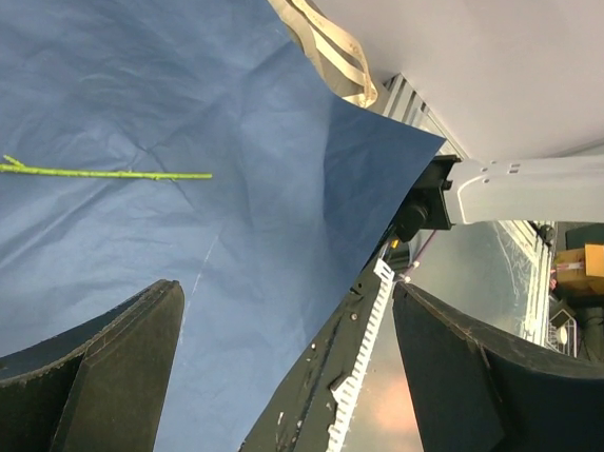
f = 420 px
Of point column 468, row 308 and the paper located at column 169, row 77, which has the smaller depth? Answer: paper located at column 169, row 77
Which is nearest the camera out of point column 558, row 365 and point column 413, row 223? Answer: point column 558, row 365
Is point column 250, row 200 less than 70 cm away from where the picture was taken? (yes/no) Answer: Yes.
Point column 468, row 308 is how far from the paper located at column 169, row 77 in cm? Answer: 58
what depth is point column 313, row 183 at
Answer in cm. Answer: 52
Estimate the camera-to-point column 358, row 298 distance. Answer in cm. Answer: 54
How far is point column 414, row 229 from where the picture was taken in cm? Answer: 48
